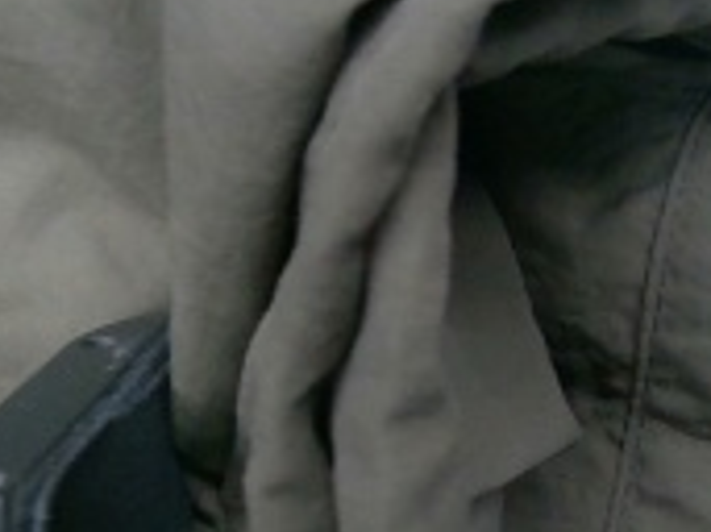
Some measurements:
[request] is the cloth at (492, 359) more distant from the lens than the surface at (118, 243)
Answer yes or no.
[reply] No
[request] is the surface at (35, 293) more distant from the lens than the surface at (588, 93)
Answer yes or no.
[reply] Yes
[request] is the surface at (81, 105) more distant from the lens than the surface at (575, 338)
Answer yes or no.
[reply] Yes
[request] Estimate how far from the lens the surface at (147, 417) is.
[reply] 88 millimeters
